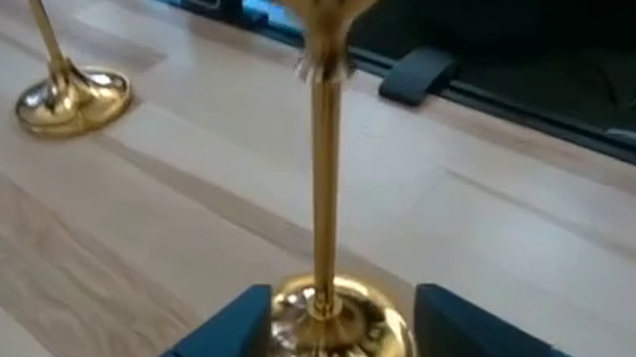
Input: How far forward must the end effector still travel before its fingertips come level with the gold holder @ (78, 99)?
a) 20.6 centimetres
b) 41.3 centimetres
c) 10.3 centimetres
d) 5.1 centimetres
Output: a
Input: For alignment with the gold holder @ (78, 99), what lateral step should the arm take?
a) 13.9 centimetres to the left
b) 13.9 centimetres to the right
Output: a
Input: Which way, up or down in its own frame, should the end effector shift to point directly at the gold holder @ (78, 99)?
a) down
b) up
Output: b
